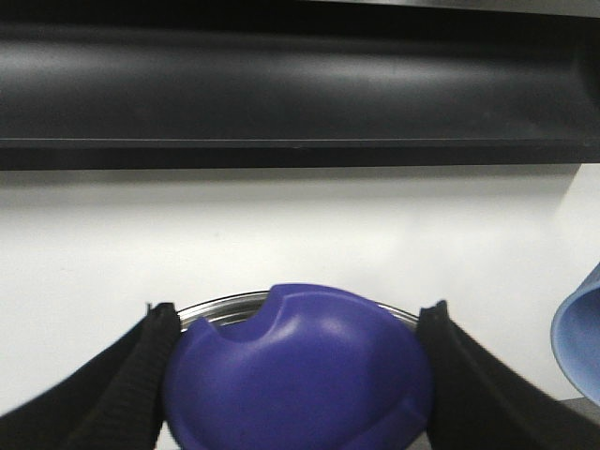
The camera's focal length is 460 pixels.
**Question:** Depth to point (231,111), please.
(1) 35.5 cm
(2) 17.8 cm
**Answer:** 1

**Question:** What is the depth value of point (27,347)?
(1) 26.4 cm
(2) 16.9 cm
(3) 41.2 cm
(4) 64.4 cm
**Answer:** 3

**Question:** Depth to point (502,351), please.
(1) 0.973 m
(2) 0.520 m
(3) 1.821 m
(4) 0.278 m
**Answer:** 2

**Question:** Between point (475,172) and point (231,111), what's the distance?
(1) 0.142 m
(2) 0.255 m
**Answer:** 2

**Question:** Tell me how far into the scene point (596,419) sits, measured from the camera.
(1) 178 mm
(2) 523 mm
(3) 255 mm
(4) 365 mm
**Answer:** 2

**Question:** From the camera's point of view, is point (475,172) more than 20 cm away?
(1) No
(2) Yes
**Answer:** 2

